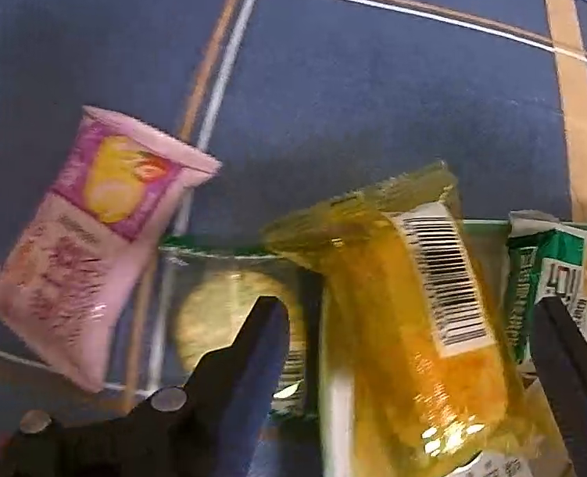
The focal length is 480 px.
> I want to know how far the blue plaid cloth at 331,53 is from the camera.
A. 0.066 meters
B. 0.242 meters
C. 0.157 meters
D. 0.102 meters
B
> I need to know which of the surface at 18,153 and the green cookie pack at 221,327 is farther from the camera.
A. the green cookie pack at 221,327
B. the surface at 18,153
B
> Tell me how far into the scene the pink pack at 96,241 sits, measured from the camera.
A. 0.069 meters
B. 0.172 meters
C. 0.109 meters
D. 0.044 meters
B
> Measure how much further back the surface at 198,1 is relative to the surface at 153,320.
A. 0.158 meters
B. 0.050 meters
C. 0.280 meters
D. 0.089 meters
B
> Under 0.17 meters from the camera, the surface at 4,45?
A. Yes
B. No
B
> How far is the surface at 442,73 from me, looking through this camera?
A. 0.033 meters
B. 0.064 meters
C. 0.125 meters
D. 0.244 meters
D
